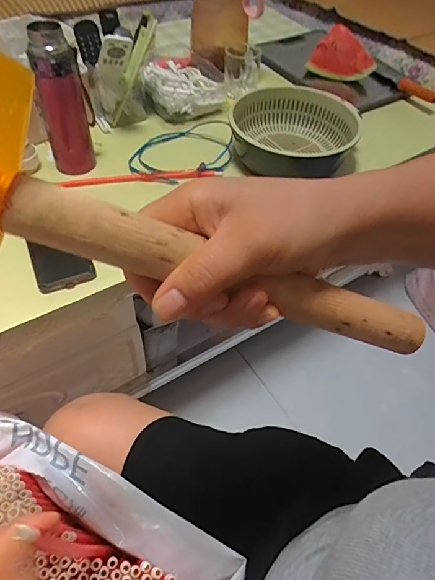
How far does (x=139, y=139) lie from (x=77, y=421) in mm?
572

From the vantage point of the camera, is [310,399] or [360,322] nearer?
[360,322]

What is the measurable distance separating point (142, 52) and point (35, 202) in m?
0.700

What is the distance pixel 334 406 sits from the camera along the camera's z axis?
1.466 metres

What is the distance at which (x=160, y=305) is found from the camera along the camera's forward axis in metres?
0.203

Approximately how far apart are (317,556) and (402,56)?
1.476 metres

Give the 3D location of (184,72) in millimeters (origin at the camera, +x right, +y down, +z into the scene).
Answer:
(-74, -485, 932)

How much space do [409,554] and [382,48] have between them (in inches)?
61.91

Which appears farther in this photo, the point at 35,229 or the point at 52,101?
the point at 52,101

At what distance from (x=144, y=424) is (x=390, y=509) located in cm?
29.1

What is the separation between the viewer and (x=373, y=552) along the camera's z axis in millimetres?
259

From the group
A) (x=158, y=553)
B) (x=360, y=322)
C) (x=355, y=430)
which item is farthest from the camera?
(x=355, y=430)

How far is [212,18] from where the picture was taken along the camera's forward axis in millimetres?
893

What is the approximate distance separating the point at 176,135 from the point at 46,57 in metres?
0.272

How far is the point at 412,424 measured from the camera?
1389 mm

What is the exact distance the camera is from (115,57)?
0.711 m

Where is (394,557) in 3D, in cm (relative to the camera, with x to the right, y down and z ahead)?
(10.5, 15.9, 24.9)

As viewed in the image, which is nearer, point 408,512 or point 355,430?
point 408,512

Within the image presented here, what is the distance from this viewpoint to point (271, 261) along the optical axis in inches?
8.14

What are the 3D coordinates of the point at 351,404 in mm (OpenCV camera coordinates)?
(465, 398, 1449)

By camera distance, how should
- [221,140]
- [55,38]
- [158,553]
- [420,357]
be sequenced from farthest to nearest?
[420,357]
[221,140]
[55,38]
[158,553]

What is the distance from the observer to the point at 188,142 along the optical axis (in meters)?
0.790

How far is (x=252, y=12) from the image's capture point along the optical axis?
86.6cm
